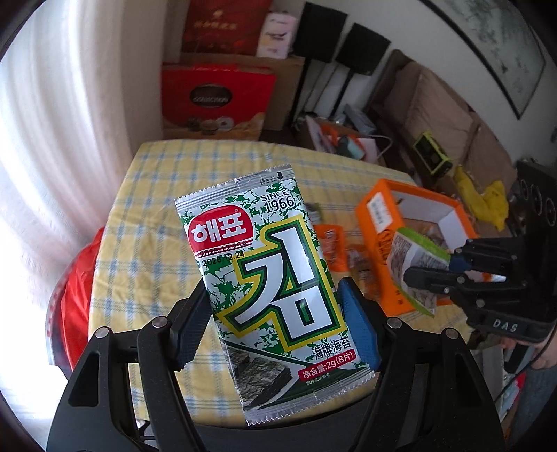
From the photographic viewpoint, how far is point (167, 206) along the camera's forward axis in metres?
0.25

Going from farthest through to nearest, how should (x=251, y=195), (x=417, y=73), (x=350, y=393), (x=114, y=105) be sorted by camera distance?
(x=417, y=73)
(x=114, y=105)
(x=350, y=393)
(x=251, y=195)

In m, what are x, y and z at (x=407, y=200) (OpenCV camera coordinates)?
(0.216, -0.039, 0.306)

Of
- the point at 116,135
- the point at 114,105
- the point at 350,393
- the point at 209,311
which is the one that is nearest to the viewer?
the point at 209,311

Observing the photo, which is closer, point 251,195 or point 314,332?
point 314,332

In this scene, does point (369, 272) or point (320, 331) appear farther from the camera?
point (369, 272)

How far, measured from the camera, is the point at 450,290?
0.11 m

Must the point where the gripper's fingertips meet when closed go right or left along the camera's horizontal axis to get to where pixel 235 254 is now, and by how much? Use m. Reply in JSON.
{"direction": "left", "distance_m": 0.021}

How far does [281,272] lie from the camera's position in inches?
4.31

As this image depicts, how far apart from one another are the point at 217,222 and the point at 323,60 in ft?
2.61

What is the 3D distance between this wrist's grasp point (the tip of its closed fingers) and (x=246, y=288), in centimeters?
3.0

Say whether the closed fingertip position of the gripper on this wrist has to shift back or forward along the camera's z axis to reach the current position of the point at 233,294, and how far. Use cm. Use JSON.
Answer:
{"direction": "back", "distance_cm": 2.8}

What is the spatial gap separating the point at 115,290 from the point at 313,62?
1.09m

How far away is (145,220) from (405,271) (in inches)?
11.04

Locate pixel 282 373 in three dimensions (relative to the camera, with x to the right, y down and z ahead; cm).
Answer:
(0.3, 7.7, 9.1)

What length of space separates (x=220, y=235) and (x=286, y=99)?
26.00 inches

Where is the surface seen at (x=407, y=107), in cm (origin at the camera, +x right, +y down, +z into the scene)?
(62.5, -55.7, 77.8)

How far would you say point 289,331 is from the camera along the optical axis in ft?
0.33

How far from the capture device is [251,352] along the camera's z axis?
9.4 cm

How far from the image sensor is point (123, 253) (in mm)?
200

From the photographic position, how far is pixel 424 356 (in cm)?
5.6

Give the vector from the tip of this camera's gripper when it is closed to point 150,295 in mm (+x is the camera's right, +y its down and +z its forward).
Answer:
(-130, 39, 54)

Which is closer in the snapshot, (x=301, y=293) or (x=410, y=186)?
(x=301, y=293)

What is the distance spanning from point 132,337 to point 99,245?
335mm

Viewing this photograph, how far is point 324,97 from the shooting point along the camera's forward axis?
0.95 meters

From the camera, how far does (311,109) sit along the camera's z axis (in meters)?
1.01

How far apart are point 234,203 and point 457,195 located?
112.7 centimetres
